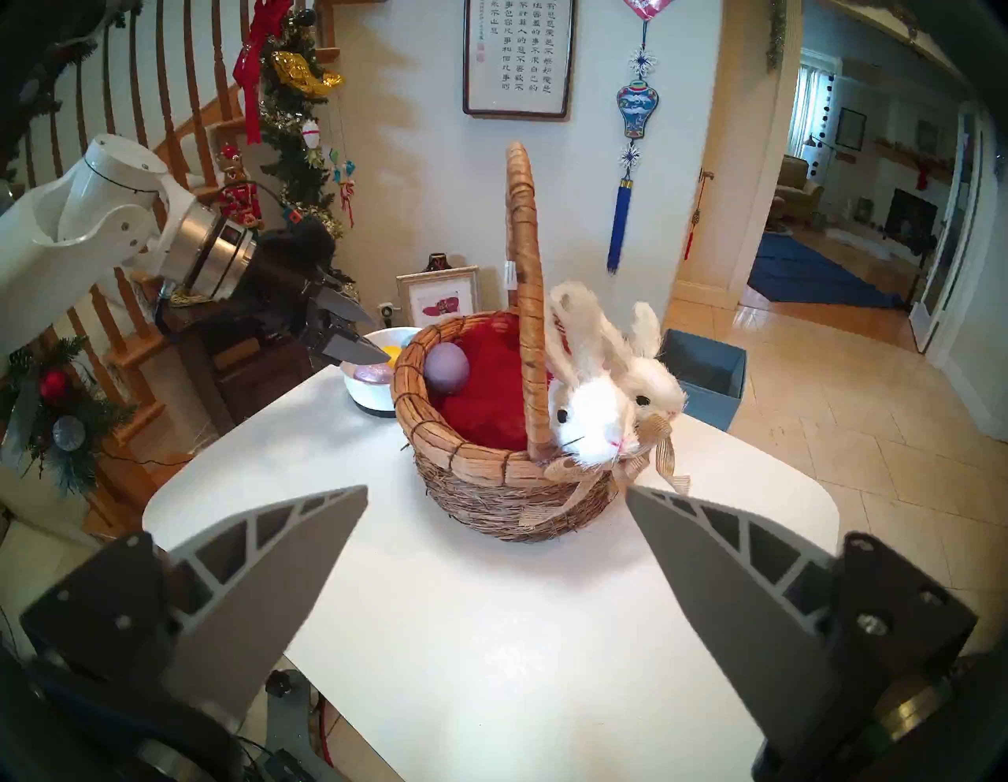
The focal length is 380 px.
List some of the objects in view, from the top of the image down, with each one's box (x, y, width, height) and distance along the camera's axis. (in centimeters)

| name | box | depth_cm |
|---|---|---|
| framed calligraphy | [463, 0, 113, 119] | 110.1 |
| blue tassel hanging ornament | [607, 20, 52, 255] | 110.2 |
| brown wicker basket | [391, 142, 223, 400] | 27.7 |
| nutcracker figurine | [218, 143, 45, 86] | 90.0 |
| blue rug | [749, 233, 154, 75] | 319.5 |
| framed red picture | [397, 265, 83, 63] | 145.8 |
| white plush bunny | [545, 282, 94, 185] | 22.3 |
| white plush bunny | [601, 302, 85, 120] | 25.6 |
| white bowl | [340, 327, 81, 90] | 44.1 |
| blue-gray bin | [658, 329, 89, 102] | 155.4 |
| purple egg | [424, 343, 45, 52] | 34.0 |
| purple egg | [353, 363, 41, 22] | 44.2 |

